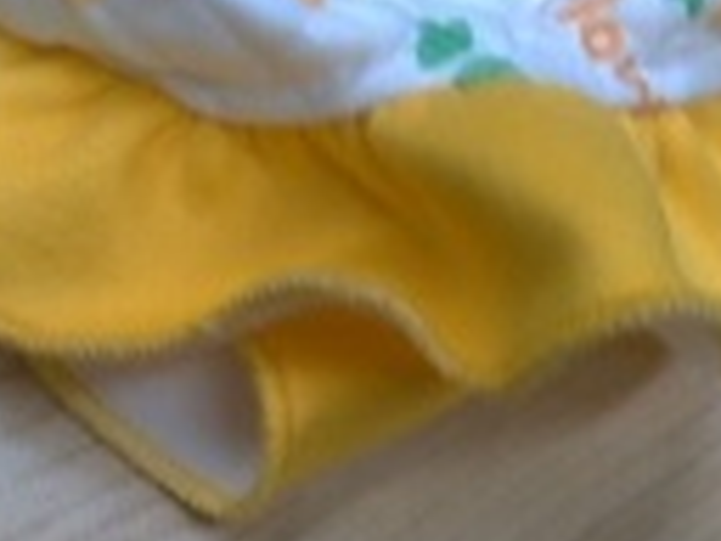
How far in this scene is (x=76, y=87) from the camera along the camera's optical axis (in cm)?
13.9

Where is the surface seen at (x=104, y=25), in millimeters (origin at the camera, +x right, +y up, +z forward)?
(-28, 27, 130)

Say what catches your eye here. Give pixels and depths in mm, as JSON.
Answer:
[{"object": "yellow hem", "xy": [352, 250], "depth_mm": 133}]

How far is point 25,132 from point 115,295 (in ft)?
0.071

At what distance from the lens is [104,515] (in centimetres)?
13.7

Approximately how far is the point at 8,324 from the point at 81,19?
34 millimetres

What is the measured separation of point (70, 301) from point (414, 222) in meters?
0.038

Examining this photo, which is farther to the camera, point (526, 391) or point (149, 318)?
point (526, 391)

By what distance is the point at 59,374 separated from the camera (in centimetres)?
14.2

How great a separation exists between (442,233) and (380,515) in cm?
3.7

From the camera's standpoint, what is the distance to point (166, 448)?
140 mm

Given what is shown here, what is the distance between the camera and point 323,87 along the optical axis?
0.132 m

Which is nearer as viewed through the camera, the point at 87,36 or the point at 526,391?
the point at 87,36

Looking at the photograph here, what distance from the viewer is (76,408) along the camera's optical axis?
141 millimetres

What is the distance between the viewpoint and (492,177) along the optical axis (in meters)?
0.118

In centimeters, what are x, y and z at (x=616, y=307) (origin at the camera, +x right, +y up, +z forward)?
(2.1, -0.3, 10.7)

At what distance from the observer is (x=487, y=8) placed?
0.480ft
